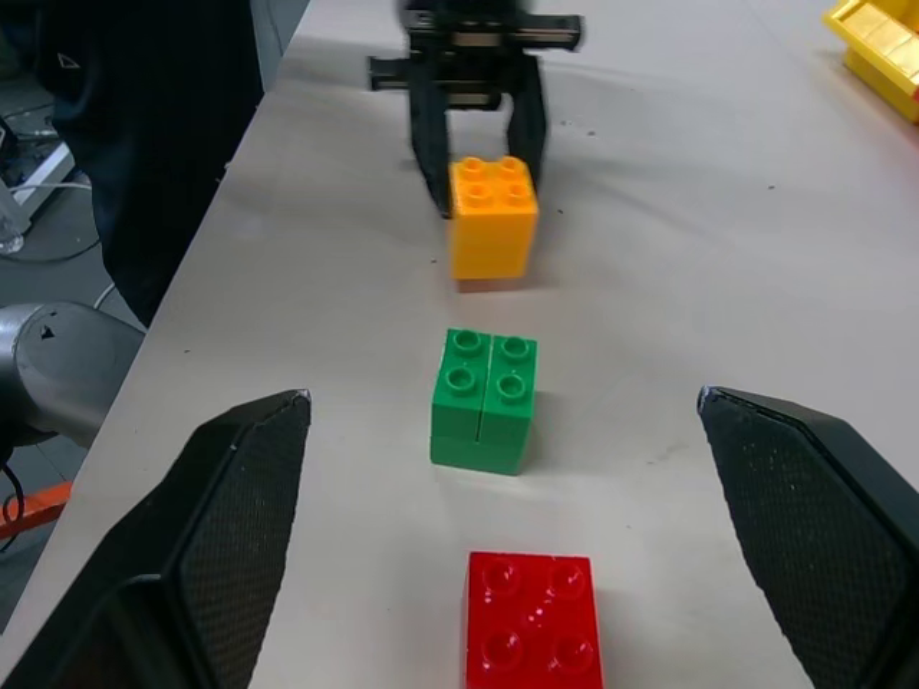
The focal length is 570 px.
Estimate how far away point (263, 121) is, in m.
0.336
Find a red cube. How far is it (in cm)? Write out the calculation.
Location: (532, 635)
Edges: (464, 620), (596, 620)
Size in pixels = 596 - 464 = 132 px
True size ~ 3.0 cm
Distance = focal length * true size / size in pixels = 570 * 3.0 / 132 = 13.0 cm
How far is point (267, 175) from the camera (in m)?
0.297
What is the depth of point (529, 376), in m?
0.172
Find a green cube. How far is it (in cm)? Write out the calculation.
Location: (467, 350)
Edges: (452, 436), (469, 330)
Size in pixels = sqrt((469 - 452)**2 + (436 - 330)**2) = 107 px
True size ~ 3.4 cm
Distance = focal length * true size / size in pixels = 570 * 3.4 / 107 = 18.1 cm
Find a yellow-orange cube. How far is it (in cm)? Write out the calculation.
Location: (496, 208)
Edges: (493, 162), (493, 277)
Size in pixels = 277 - 162 = 115 px
True size ~ 4.6 cm
Distance = focal length * true size / size in pixels = 570 * 4.6 / 115 = 22.8 cm
